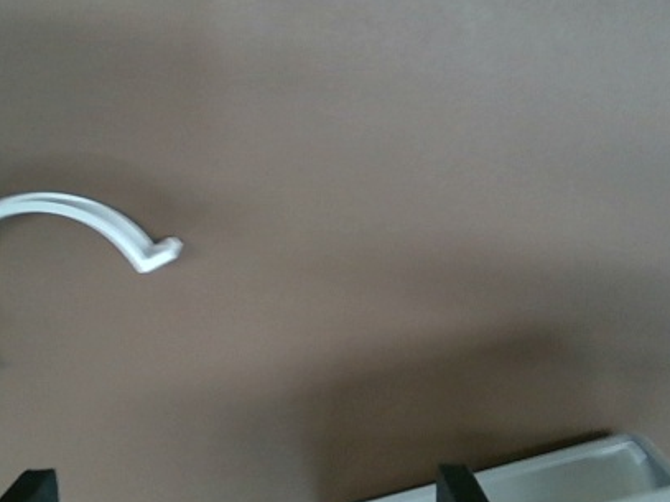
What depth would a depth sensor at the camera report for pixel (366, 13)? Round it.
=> about 40 centimetres
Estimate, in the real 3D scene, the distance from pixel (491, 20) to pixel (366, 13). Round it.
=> about 8 centimetres
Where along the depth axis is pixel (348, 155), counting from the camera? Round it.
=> about 43 centimetres
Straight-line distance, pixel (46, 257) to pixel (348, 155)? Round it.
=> about 22 centimetres
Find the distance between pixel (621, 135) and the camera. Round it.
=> about 46 centimetres
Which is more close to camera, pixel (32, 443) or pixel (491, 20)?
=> pixel (491, 20)
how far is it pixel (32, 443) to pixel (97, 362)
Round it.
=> about 9 centimetres
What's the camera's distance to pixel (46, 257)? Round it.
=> about 43 centimetres
